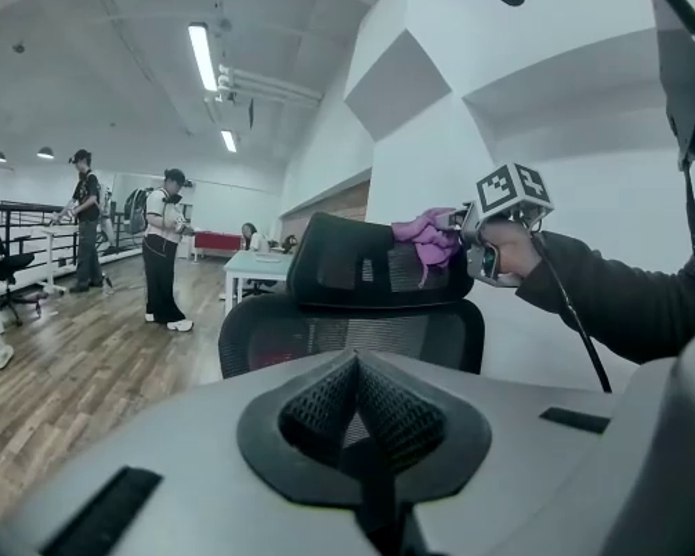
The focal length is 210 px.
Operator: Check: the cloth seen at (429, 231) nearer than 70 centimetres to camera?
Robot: yes
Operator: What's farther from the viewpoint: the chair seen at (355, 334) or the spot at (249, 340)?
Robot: chair seen at (355, 334)
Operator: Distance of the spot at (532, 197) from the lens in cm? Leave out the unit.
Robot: 18.7
